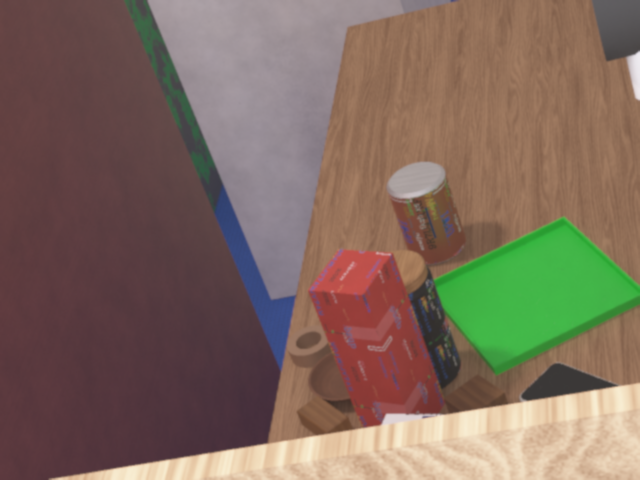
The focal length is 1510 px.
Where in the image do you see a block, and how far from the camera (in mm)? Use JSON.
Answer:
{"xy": [323, 418], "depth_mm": 1657}

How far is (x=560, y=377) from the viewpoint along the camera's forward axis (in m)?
1.614

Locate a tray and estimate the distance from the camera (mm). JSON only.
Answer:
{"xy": [534, 294], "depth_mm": 1753}

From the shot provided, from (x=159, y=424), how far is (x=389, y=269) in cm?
88.2

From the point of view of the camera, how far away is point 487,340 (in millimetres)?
1712

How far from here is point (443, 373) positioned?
5.433 ft

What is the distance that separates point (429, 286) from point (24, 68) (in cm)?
77.4

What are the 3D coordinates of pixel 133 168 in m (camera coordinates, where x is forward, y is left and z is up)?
(2.419, 0.299, 0.114)

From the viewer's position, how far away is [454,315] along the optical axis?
1768 millimetres

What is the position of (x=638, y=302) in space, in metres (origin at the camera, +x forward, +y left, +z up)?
(1.684, -0.355, -0.070)

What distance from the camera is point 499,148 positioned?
204.1 centimetres

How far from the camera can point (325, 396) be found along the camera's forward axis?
1.708 m

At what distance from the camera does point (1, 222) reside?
1.943 m

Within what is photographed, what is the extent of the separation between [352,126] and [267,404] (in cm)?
80.1

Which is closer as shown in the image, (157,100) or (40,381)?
(40,381)

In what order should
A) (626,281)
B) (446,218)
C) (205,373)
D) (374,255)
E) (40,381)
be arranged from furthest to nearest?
(205,373) > (40,381) > (446,218) > (626,281) > (374,255)

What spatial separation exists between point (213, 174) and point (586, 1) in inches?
65.21

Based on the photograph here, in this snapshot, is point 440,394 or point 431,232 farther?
point 431,232

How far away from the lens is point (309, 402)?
168.7 cm
